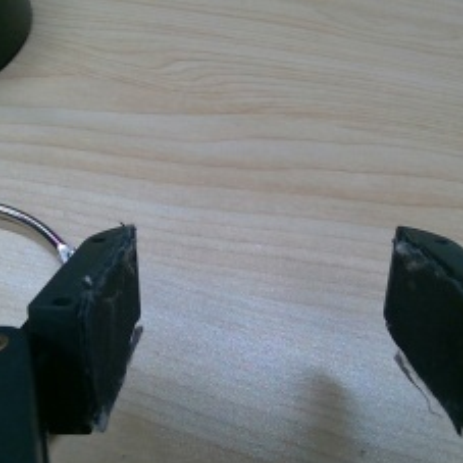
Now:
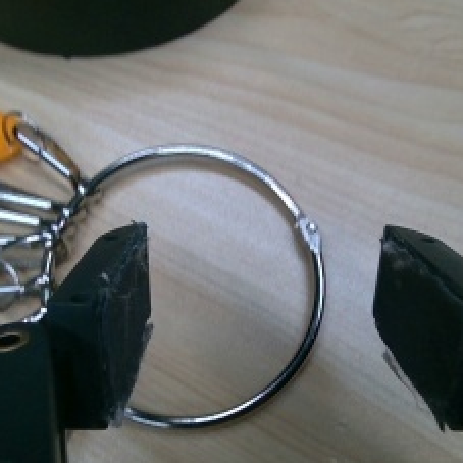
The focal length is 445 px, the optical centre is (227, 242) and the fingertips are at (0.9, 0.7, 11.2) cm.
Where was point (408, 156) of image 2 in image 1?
[177, 175]
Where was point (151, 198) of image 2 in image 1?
out of view
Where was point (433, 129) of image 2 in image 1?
[198, 149]
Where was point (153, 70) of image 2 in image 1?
out of view
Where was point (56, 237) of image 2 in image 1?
out of view
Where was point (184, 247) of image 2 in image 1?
out of view
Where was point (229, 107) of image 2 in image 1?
out of view
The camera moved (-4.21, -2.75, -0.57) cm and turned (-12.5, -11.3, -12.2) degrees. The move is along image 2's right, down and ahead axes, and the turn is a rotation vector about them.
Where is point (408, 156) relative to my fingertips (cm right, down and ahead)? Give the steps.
Match in image 1: (177, 175)
Lens distortion: small
With the camera's turn undone = (177, 175) rotated by (12.5, 11.3, 12.2) degrees = (291, 71)
Shift in x = 291 - 408 = -117 px
Pixels from centre = 291 - 227 = 64 px
Depth = (focal length * move right - pixels from centre * move ahead) / shift = (445 * (-4.21) - 64 * (-0.57)) / (-117) = (-1873.45 - (-36.48)) / (-117) = -1836.97 / (-117) = 15.7 cm
Right of the camera = (x - centre x) * depth / focal length = (408 - 227) * 15.7 / 445 = 6.4 cm
Down from the camera = (y - centre y) * depth / focal length = (156 - 242) * 15.7 / 445 = -3.0 cm
Offset = (right, down, depth) - fingertips = (6.4, -3.0, 15.7) - (0.9, 0.7, 11.2) = (5.5, -3.7, 4.5) cm
Between the fingers? no
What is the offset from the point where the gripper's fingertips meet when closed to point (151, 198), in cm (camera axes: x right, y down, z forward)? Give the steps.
Match in image 1: out of view, so can't triangulate
Depth by eye ≈ 14.9 cm
Right of the camera = (x - centre x) * depth / focal length = (151 - 227) * 14.9 / 445 = -2.5 cm
Down from the camera = (y - centre y) * depth / focal length = (198 - 242) * 14.9 / 445 = -1.5 cm
Offset = (right, down, depth) - fingertips = (-2.5, -1.5, 14.9) - (0.9, 0.7, 11.2) = (-3.4, -2.2, 3.7) cm
Between the fingers? no
